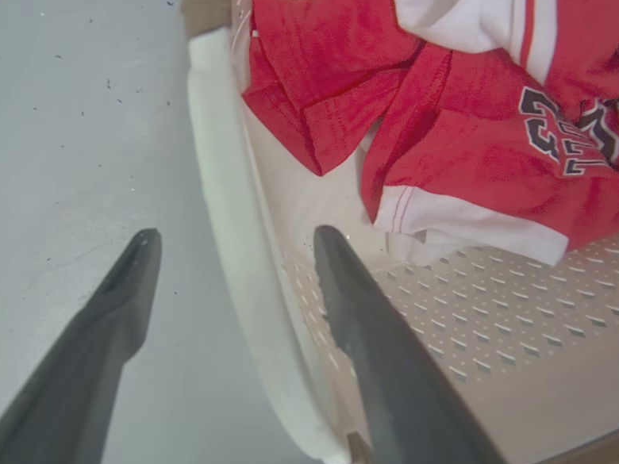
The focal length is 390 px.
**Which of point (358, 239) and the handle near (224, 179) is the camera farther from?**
Point (358, 239) is more distant.

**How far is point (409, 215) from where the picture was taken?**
About 25.3 centimeters from the camera.

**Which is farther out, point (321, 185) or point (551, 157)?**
Point (321, 185), by depth.

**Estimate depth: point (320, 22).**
21.0 centimeters.

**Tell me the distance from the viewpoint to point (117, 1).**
Approximately 19.9 centimeters.

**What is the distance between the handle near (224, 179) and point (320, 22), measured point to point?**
Around 16.3 centimeters, point to point.

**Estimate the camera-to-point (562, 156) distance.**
Looks like 21.8 centimeters.

